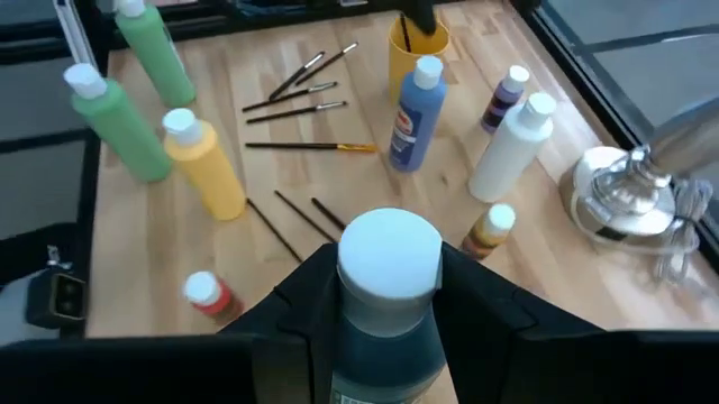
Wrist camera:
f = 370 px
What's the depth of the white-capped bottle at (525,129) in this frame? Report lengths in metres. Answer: I'd estimate 0.364 metres.
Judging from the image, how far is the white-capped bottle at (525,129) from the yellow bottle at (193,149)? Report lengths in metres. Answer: About 0.322 metres apart.
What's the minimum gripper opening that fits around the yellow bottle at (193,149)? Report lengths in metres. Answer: About 0.043 metres.
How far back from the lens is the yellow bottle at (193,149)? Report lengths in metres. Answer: Estimated at 0.340 metres.
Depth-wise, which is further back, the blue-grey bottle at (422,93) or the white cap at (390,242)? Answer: The blue-grey bottle is further.
